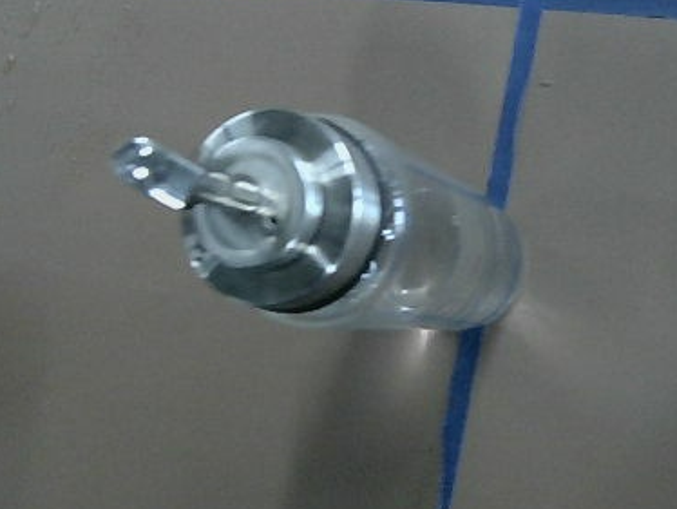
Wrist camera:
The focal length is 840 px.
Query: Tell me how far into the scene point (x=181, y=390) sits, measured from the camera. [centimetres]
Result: 41 cm
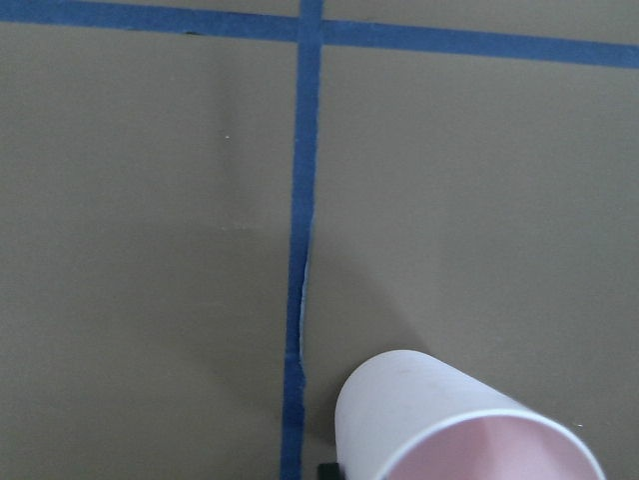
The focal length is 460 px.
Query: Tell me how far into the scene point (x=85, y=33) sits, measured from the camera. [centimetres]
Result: 18 cm
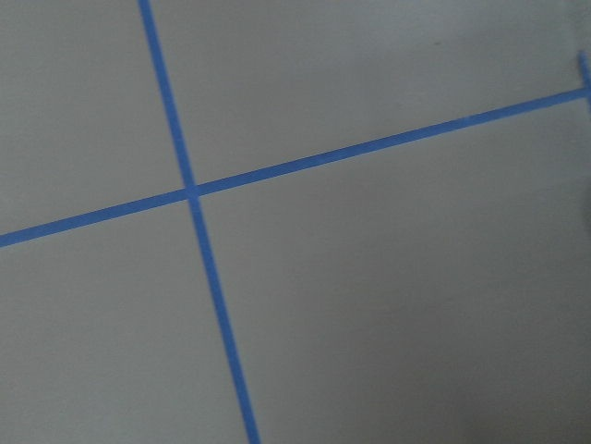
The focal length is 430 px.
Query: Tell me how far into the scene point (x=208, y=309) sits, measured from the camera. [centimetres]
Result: 37 cm
